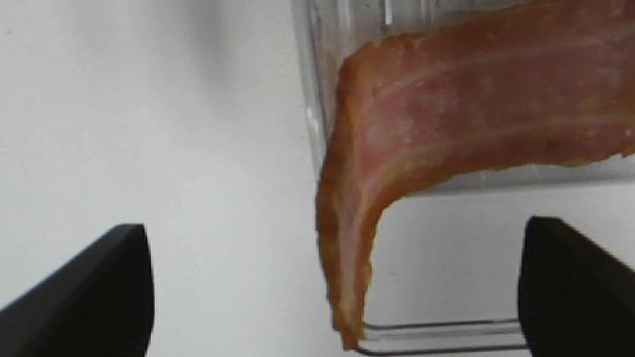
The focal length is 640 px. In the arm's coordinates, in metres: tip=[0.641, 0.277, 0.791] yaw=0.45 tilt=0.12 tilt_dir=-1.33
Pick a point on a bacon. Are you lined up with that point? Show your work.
Bacon: pixel (556, 79)
Spot straight below the gripper: (334, 266)
Offset right in the image ~ 0.054 m
Offset up in the image ~ 0.016 m
Image right, in the arm's axes = (cos(yaw), sin(yaw)) = (cos(0.45), sin(0.45)) = (0.900, 0.435)
Image up, in the arm's axes = (-sin(yaw), cos(yaw)) = (-0.435, 0.900)
Move = offset right * image right + offset up * image up = 0.054 * (0.900, 0.435) + 0.016 * (-0.435, 0.900) = (0.042, 0.038) m
Goal = tip + move = (0.641, 0.277) + (0.042, 0.038) = (0.683, 0.315) m
Length of the move = sqrt(0.042**2 + 0.038**2) = 0.057 m
Lined up (within 0.02 m)? 0.057 >= 0.02, so no
